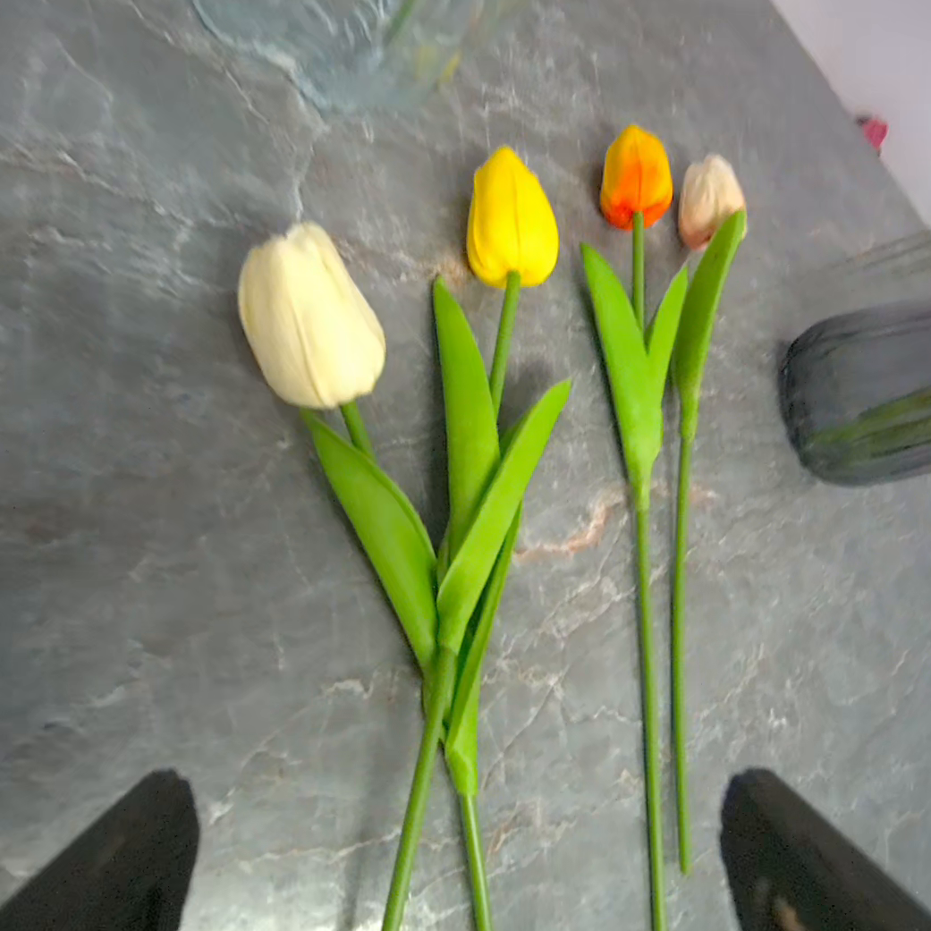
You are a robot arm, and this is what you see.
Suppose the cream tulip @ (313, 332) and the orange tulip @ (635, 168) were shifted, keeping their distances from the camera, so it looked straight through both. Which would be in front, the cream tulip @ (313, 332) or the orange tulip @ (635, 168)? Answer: the cream tulip
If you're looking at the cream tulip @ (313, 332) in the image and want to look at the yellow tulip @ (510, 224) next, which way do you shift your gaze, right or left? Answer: right
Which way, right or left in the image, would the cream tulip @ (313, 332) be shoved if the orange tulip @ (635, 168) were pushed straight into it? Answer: left
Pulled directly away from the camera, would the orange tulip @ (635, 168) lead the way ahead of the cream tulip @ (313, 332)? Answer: yes
